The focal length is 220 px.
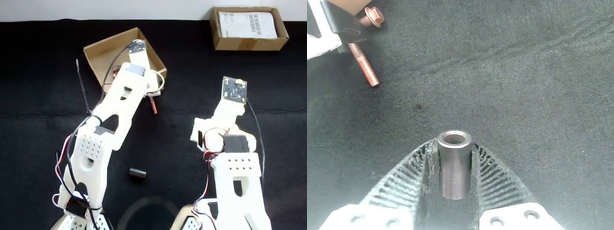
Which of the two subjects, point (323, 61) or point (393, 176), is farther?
point (323, 61)

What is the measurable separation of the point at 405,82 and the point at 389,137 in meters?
0.058

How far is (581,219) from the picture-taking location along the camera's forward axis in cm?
18.9

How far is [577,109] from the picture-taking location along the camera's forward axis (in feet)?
0.641

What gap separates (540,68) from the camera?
0.666 feet

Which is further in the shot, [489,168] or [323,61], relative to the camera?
[323,61]

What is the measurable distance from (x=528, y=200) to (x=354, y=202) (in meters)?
0.201

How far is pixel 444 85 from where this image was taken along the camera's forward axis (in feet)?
0.712

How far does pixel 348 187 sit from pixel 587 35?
0.275 m

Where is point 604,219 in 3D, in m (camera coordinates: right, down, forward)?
(0.126, 0.093, 0.186)

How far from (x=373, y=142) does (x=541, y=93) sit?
173mm

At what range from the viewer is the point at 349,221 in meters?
0.072

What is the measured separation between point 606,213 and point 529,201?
0.499 ft

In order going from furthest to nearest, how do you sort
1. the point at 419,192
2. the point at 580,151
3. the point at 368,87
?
the point at 368,87 → the point at 580,151 → the point at 419,192

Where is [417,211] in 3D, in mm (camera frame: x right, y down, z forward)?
(-15, 37, 81)

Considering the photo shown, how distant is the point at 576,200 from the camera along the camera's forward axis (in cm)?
19.1

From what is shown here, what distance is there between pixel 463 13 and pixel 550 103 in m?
0.121

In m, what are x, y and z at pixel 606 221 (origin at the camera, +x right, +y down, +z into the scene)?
(0.127, 0.095, 0.186)

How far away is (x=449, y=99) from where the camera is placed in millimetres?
216

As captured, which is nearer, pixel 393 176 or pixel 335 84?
pixel 393 176

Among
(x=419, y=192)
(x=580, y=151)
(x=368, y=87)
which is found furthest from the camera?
(x=368, y=87)

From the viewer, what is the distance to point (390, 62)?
22.7cm

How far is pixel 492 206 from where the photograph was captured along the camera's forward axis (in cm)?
8.3
